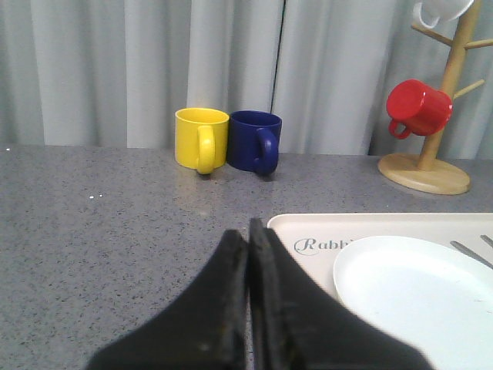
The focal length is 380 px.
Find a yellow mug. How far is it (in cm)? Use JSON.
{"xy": [201, 136], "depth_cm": 56.7}
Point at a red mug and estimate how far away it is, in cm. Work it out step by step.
Pixel: (421, 108)
Opposite edges: (417, 80), (421, 135)
Apparent size = √((421 - 417)² + (135 - 80)²) = 55 px
True size ≈ 8.4 cm
Depth = focal length · true size / apparent size = 380 · 8.4 / 55 = 58.0 cm
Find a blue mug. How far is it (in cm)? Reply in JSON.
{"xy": [254, 131], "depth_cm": 59.0}
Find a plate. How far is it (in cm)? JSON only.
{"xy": [420, 290], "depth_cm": 38.7}
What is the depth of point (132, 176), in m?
0.57
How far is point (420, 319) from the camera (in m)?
0.35
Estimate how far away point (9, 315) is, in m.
0.31
